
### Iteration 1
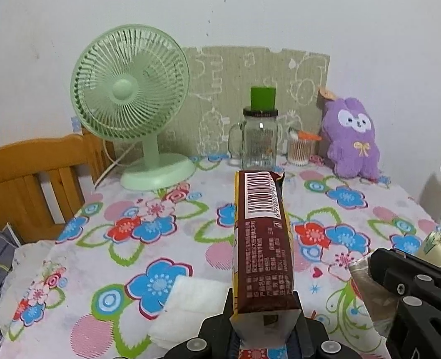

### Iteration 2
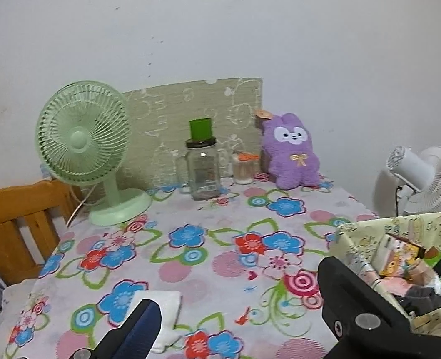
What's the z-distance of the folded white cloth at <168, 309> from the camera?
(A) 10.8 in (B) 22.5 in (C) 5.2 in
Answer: A
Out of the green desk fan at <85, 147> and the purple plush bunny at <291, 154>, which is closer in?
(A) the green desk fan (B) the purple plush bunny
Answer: A
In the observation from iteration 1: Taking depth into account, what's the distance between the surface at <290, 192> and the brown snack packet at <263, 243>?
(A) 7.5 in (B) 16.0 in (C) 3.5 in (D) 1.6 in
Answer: B
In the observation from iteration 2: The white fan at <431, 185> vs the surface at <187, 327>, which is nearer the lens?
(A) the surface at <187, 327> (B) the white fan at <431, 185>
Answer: A
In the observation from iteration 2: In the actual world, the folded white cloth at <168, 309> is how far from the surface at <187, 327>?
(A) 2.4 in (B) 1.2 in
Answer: B
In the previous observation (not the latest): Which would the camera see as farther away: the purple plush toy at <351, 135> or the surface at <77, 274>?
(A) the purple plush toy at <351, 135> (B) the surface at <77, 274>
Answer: A
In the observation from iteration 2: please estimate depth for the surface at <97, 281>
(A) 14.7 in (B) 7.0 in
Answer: A
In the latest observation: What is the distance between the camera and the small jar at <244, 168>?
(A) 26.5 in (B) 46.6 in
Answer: A
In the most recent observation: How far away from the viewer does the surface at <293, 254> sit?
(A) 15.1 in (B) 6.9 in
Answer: A
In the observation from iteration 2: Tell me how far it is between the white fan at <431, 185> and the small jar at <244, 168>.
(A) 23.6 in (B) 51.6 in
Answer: A
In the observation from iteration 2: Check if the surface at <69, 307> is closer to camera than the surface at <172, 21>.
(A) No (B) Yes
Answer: B
